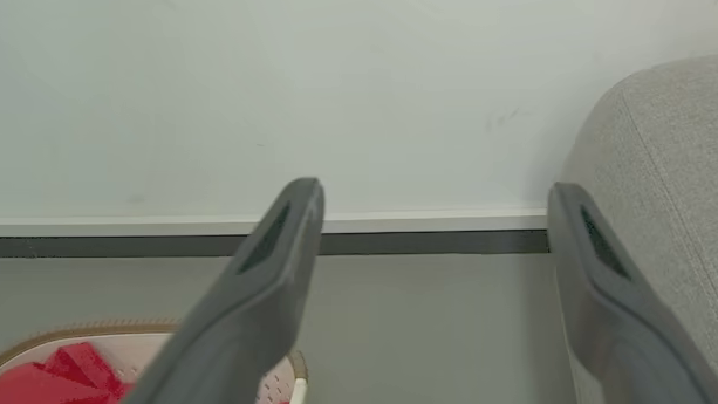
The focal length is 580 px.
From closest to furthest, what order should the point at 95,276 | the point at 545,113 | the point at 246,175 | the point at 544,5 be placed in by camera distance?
the point at 544,5, the point at 545,113, the point at 246,175, the point at 95,276

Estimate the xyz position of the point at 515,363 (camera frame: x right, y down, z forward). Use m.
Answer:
(0.175, 0.182, 0.637)

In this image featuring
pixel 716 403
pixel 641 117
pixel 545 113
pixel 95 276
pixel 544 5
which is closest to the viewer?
pixel 716 403

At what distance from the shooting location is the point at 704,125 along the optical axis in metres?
0.352

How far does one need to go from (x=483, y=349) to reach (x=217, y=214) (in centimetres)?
40.1

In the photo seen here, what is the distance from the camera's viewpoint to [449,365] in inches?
25.57

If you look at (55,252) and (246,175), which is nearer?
(246,175)

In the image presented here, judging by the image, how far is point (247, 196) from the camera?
78.9 centimetres

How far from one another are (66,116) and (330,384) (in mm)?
465

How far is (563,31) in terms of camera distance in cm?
58.0

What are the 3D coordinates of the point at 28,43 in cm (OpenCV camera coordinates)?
(-38.2, -18.5, 69.8)

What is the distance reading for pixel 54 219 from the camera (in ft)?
2.838

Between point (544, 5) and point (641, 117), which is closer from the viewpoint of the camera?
point (641, 117)

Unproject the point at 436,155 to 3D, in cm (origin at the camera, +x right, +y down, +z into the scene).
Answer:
(9.4, -5.9, 70.3)

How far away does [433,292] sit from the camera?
0.742m

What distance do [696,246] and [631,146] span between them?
0.375 ft

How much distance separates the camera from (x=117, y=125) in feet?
2.463

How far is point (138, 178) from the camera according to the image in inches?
31.45

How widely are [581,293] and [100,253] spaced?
90.0 cm

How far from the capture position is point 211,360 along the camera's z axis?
7.6 centimetres

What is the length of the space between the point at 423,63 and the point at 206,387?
592 mm

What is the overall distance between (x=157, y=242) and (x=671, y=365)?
852mm

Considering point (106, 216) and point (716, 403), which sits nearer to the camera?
point (716, 403)
